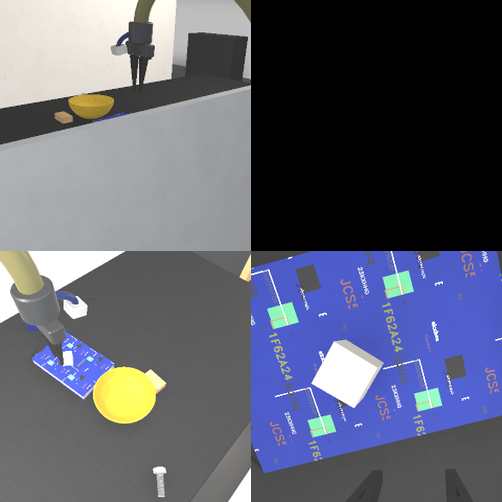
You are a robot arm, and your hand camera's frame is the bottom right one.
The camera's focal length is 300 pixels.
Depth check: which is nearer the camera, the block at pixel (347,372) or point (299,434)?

the block at pixel (347,372)

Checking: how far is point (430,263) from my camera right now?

19.3 cm

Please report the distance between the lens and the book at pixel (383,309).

20.2 cm

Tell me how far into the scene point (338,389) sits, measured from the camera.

18.5 cm

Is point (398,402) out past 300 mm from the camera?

no

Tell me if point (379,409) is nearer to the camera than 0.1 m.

no

